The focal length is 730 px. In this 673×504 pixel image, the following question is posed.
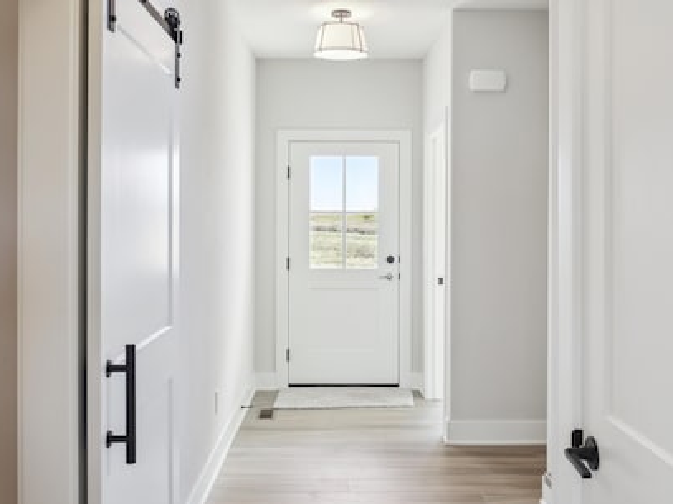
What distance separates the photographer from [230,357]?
182 inches

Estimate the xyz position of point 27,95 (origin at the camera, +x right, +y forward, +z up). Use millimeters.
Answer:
(-688, 1637, 350)

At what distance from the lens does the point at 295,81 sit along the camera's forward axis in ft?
19.5

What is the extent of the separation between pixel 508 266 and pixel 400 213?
1608mm

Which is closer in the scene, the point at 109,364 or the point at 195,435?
the point at 109,364

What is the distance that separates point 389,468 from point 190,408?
4.16 feet

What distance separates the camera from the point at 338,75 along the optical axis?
19.5 feet

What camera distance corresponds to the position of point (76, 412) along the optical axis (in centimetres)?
168

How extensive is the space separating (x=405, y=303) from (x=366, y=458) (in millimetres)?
2077

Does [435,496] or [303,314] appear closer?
[435,496]

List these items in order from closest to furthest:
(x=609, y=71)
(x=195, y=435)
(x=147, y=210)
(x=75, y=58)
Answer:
1. (x=609, y=71)
2. (x=75, y=58)
3. (x=147, y=210)
4. (x=195, y=435)

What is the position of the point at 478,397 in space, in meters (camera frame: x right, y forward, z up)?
(0.88, 4.54, -0.90)

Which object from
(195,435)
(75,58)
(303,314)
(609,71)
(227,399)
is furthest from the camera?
(303,314)

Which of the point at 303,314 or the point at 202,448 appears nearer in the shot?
the point at 202,448

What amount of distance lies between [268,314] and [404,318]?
3.68 ft

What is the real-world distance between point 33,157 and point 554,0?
7.94 feet

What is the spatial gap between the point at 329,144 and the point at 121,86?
4196mm

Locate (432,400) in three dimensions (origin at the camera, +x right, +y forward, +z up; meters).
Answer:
(0.74, 5.60, -1.14)

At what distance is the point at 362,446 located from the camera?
4377 mm

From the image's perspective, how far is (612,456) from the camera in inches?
53.0

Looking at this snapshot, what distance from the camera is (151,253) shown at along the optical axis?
7.21 feet

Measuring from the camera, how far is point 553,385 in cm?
328

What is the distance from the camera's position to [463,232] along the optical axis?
4.53 m
